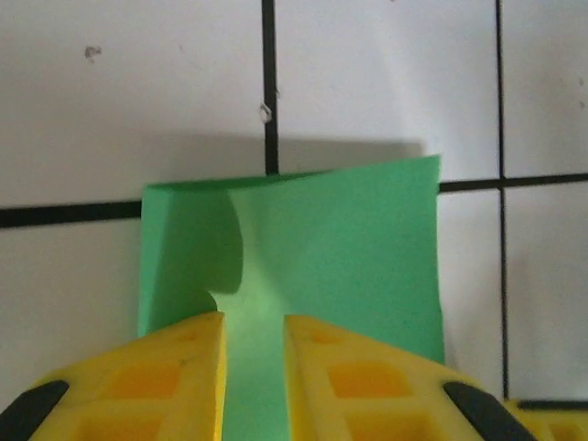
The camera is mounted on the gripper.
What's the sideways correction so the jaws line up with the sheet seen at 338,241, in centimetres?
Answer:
From here, 2.3 centimetres right.
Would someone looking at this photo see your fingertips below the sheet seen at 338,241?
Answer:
Yes.
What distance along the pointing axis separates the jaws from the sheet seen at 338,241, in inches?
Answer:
It's 1.1 inches.
